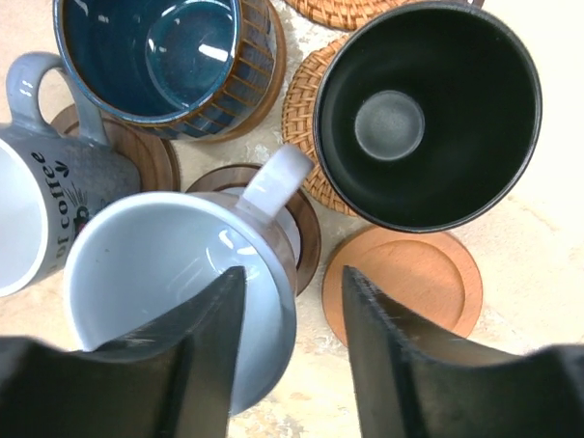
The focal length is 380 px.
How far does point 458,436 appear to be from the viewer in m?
0.052

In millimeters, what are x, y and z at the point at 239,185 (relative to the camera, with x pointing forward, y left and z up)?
(215, 29, 19)

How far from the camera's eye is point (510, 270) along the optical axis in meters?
0.208

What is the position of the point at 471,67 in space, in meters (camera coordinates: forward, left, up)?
(0.129, -0.061, 0.052)

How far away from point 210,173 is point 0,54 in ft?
0.483

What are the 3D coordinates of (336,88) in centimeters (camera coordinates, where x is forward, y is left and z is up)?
(12.9, -1.5, 4.4)

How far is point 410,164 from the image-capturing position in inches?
7.25

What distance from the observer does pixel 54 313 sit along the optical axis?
262 millimetres

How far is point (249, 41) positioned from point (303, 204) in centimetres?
9.1

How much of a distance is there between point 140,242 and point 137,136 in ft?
0.301

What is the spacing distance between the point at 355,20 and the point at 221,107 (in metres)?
0.089

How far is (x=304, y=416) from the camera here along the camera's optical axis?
0.249m

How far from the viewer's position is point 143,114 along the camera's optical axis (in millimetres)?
165

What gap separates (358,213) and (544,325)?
16.6 centimetres

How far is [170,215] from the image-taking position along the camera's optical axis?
0.144m

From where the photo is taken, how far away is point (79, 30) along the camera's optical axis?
0.158m

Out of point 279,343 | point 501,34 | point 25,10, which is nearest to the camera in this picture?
point 501,34

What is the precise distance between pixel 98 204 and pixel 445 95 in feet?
0.521

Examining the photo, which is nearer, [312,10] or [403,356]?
[403,356]

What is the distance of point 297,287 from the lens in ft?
0.734

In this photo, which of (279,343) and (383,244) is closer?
(279,343)

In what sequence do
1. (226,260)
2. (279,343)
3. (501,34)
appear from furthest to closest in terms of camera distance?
(226,260) > (279,343) > (501,34)

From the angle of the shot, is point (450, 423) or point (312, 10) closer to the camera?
point (450, 423)
